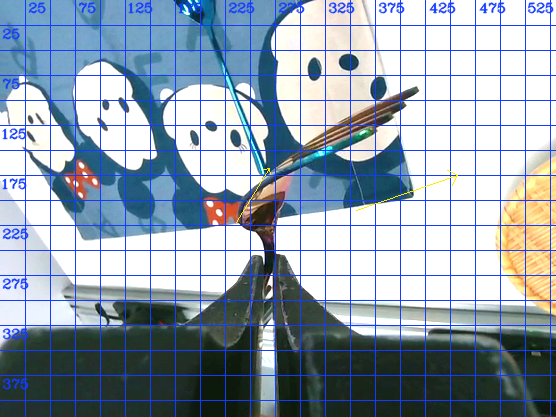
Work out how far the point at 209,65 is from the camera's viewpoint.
33.9 cm
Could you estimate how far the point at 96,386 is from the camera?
3.1 cm
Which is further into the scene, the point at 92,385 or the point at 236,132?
the point at 236,132
